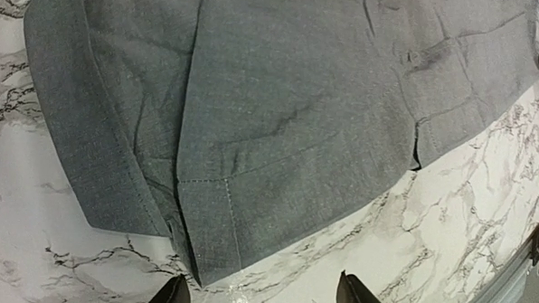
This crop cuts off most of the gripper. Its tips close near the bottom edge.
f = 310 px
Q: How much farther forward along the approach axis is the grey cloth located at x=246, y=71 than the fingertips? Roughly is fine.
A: Close to 4 inches.
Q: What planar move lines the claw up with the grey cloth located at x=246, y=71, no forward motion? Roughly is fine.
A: Move the gripper 0 inches left and 2 inches up.
